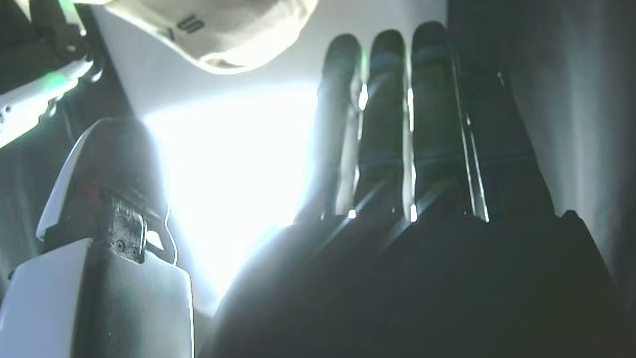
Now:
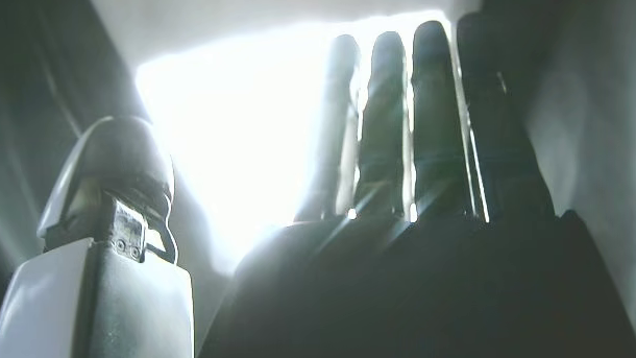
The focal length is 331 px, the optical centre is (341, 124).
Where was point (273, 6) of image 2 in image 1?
[268, 71]
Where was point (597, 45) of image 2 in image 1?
[534, 117]
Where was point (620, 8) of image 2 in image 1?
[548, 90]
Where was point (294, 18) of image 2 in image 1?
[285, 81]
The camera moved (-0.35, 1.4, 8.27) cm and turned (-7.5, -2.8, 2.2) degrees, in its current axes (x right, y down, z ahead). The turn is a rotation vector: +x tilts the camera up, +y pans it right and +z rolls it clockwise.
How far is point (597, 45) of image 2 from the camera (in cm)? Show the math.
Same point in image 1: (534, 117)
Lens distortion: too large to triangulate
Depth ≈ 42.9 cm
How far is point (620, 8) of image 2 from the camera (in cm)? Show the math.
Same point in image 1: (548, 90)
Lens distortion: too large to triangulate
Depth ≈ 39.0 cm
